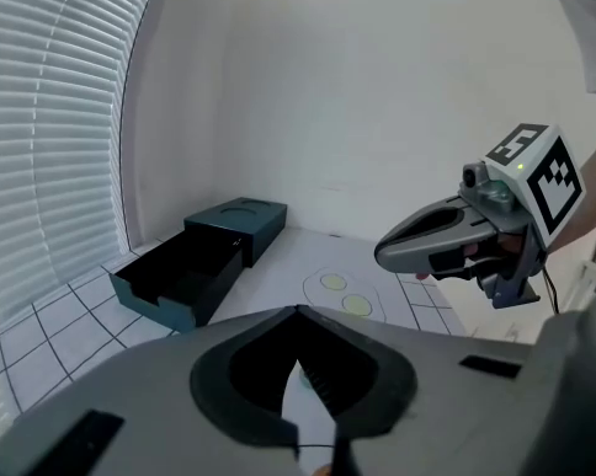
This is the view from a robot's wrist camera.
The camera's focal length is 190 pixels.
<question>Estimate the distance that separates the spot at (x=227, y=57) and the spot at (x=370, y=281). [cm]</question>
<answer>69.8</answer>
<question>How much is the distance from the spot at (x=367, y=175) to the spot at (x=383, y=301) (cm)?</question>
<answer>31.5</answer>
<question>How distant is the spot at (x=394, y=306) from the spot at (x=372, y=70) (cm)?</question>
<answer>53.8</answer>
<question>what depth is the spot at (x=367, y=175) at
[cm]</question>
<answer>44.6</answer>
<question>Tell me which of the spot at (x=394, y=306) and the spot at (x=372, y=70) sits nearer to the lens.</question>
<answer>spot at (x=394, y=306)</answer>
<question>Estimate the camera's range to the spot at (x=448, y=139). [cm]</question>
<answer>37.4</answer>
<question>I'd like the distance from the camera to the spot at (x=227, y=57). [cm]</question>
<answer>37.7</answer>
